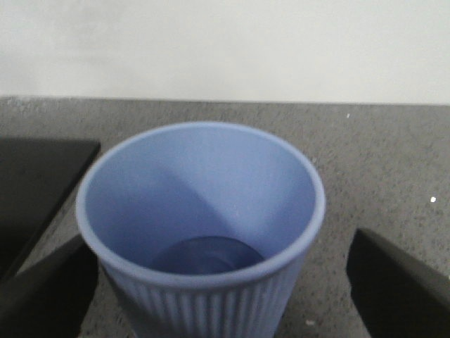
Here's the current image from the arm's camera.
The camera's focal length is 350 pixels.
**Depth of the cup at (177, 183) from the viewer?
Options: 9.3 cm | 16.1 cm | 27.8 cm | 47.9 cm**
16.1 cm

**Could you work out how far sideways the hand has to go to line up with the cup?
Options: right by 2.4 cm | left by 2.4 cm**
left by 2.4 cm

